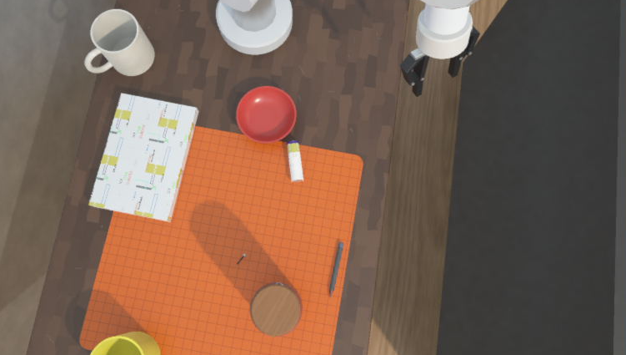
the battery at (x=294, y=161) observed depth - 85 cm.
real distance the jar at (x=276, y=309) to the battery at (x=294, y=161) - 28 cm.
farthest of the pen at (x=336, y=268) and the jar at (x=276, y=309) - The pen.
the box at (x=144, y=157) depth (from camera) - 85 cm.
